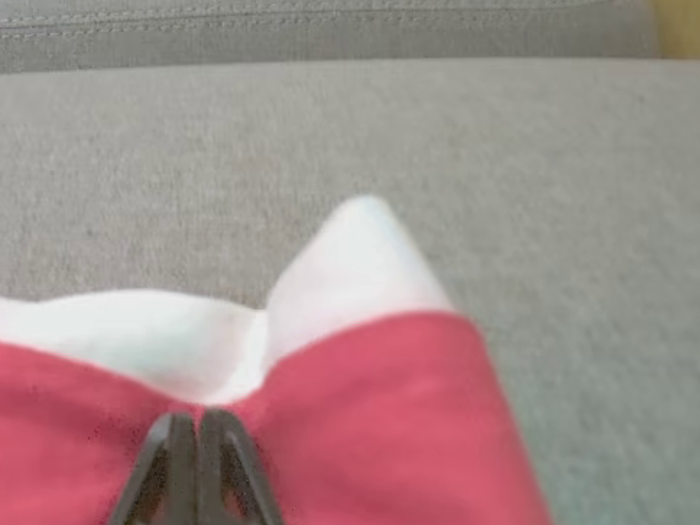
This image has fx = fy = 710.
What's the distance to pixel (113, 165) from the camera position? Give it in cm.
~18.2cm
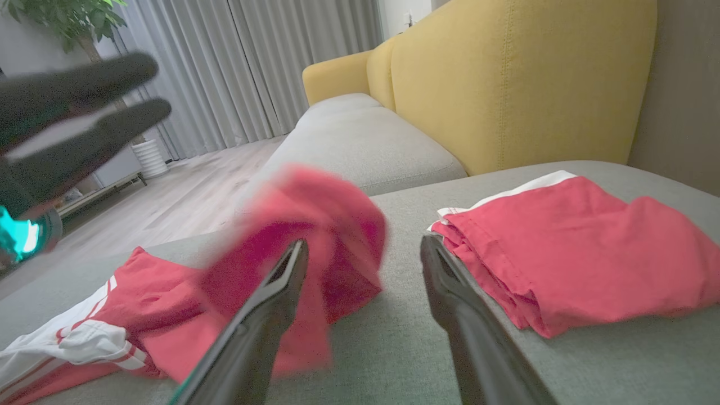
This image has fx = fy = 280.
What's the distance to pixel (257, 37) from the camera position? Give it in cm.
~310.4cm
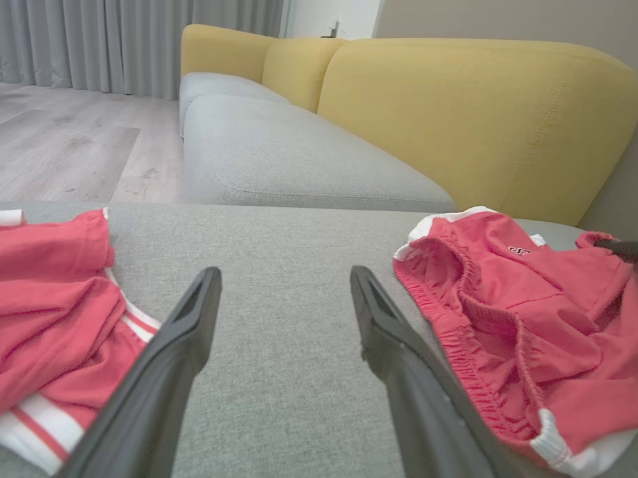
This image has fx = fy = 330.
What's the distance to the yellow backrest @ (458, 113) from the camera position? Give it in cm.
~83.1cm
